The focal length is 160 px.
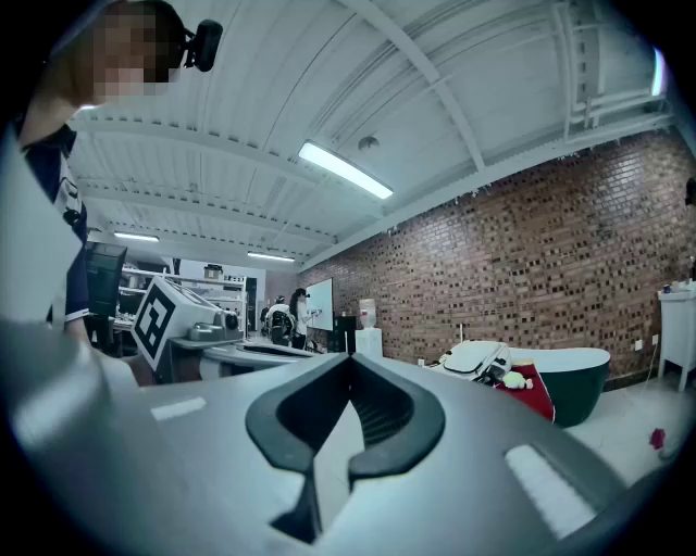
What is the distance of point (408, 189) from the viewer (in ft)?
7.602

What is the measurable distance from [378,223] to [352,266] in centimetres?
99.3

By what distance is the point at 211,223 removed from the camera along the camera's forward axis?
2.703m

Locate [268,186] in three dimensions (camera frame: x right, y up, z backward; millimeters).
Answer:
(-1221, 1294, -2084)

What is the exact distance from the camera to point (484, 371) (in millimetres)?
542

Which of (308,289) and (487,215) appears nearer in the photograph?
(487,215)

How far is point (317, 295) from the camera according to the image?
3.055 meters

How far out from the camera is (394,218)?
2576 millimetres

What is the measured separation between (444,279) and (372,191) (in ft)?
4.527

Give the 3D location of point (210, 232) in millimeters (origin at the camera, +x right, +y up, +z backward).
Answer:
(-3253, 960, -3043)

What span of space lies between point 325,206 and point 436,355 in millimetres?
2843

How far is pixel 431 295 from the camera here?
1.993 meters

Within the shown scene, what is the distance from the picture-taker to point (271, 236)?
3600 millimetres

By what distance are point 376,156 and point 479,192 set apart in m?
1.333

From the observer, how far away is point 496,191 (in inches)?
56.06

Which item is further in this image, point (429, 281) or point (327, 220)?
point (327, 220)

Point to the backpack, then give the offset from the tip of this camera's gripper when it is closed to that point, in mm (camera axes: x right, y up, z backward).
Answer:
(479, 357), offset (646, -366, -542)

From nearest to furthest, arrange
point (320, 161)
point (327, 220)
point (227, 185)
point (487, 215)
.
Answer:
point (320, 161)
point (487, 215)
point (227, 185)
point (327, 220)
